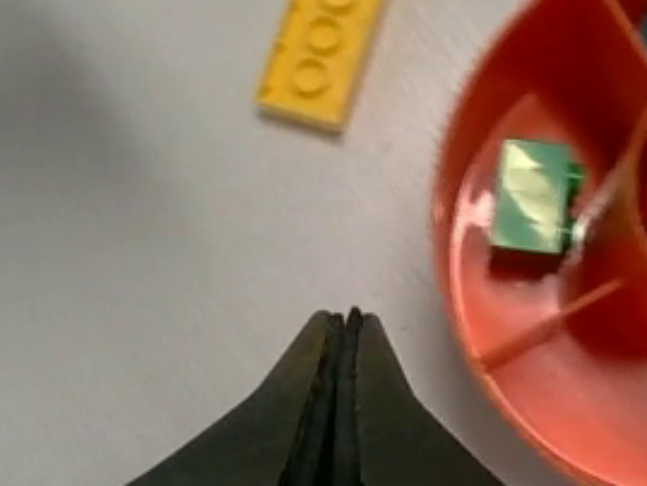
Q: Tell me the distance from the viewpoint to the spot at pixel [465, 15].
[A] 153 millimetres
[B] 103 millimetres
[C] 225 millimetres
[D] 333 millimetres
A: D
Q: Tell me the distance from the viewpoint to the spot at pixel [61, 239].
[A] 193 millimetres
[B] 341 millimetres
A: B
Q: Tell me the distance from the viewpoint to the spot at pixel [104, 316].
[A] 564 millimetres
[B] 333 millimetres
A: B
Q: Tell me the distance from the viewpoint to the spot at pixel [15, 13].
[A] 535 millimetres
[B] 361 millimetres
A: B
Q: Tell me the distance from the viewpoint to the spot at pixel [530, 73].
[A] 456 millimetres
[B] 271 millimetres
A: B
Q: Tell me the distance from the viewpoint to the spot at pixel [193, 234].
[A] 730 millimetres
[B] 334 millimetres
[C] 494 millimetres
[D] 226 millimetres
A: B
